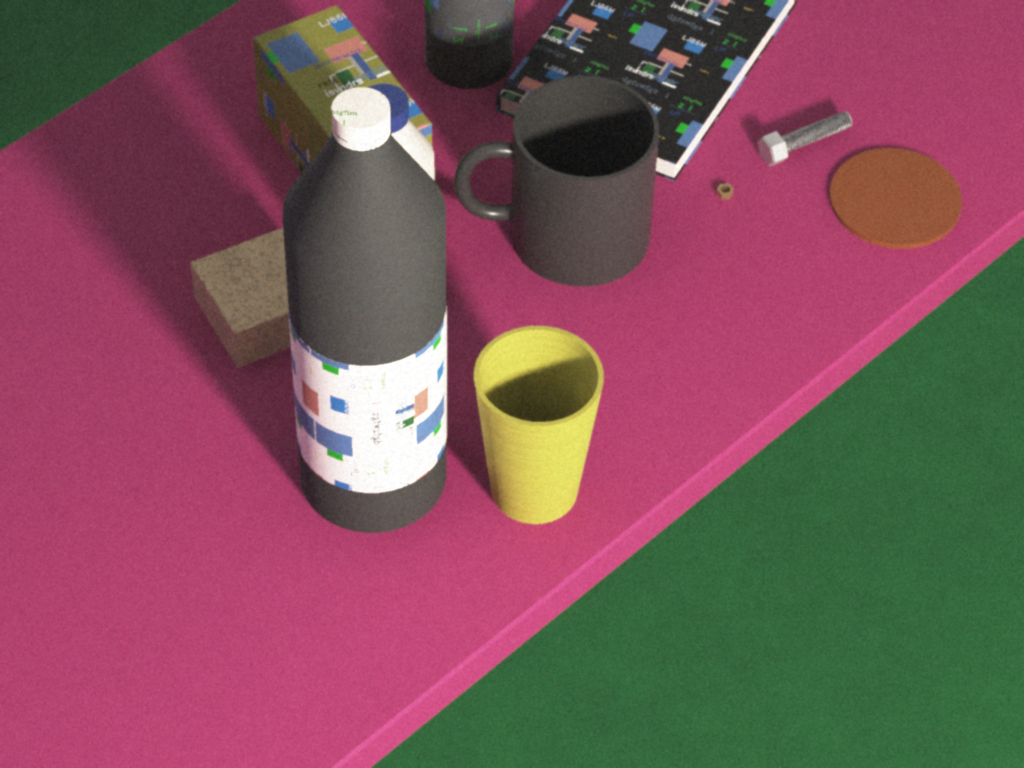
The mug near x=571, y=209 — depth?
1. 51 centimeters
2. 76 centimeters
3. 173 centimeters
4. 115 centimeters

3

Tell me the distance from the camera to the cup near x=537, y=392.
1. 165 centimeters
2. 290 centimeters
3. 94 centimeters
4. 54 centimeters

1

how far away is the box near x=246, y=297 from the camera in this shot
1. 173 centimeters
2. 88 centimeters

1

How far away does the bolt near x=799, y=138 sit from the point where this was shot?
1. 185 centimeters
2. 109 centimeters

1

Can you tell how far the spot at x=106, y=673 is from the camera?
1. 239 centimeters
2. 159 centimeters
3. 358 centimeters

2

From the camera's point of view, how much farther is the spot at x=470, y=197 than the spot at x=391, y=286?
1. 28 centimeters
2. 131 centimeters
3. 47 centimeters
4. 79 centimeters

1

